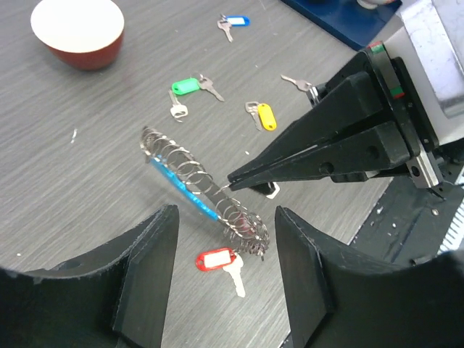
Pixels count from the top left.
> In the photo, is the green-tagged key at (183, 87) further right or further left than the yellow-tagged key at (264, 112)?
left
> In this photo, which way must the red-tagged key at (212, 260) travel vertically to reach the yellow-tagged key at (264, 112): up or down?
up
> Measured from the red-tagged key at (212, 260), is the green-tagged key at (183, 87) up or down in the camera frame?
up
